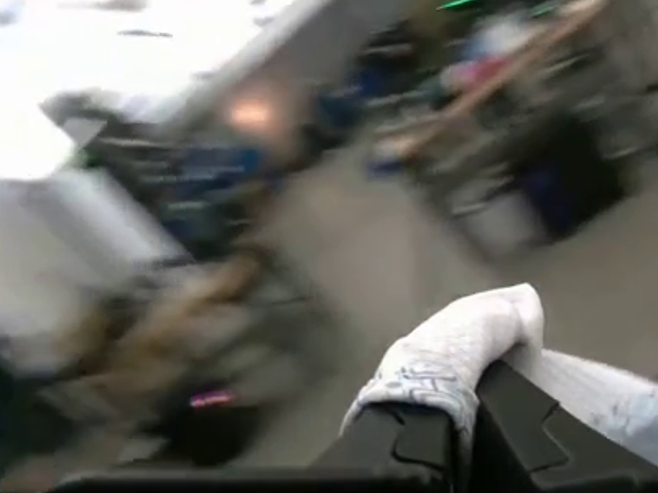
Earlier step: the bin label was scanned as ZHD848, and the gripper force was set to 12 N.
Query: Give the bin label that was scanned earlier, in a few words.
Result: ZHD848
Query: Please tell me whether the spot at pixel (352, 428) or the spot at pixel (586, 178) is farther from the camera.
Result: spot at pixel (586, 178)
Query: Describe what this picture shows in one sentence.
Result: A black gripper holds a piece of white fabric with bluish-grey markings, while a cluttered indoor space behind it is blurred by motion.
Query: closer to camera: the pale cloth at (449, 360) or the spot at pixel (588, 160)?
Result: pale cloth at (449, 360)
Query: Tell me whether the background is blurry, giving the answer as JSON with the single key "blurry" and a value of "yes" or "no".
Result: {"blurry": "yes"}
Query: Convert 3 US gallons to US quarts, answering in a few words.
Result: 12 US quarts
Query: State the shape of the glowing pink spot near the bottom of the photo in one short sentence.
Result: It is a short, thin streak.
